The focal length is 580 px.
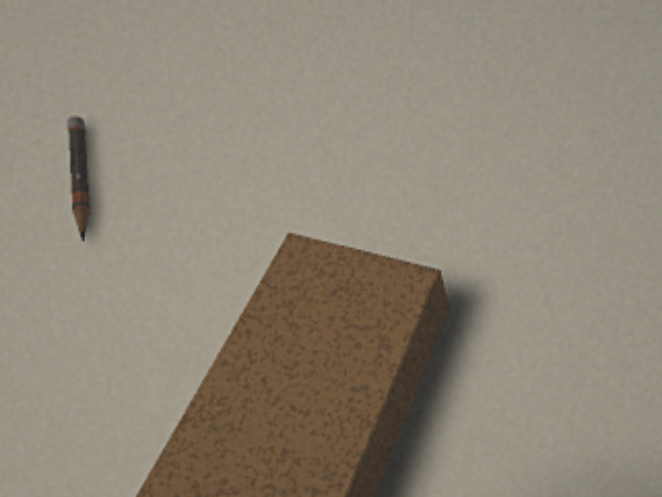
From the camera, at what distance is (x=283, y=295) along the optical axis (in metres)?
0.258

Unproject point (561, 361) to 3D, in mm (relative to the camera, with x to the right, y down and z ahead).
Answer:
(101, 49, 240)

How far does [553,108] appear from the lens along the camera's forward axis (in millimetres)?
321

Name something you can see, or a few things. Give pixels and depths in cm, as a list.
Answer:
- pencil (79, 174): 38.4 cm
- box (302, 401): 22.8 cm

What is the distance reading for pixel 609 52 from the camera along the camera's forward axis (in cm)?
33.3

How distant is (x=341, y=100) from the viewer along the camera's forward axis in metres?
0.373

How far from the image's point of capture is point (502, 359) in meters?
0.249

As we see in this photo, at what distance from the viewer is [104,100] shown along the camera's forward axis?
1.442ft

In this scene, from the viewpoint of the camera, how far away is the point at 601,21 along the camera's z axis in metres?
0.349

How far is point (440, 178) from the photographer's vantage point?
0.315 metres
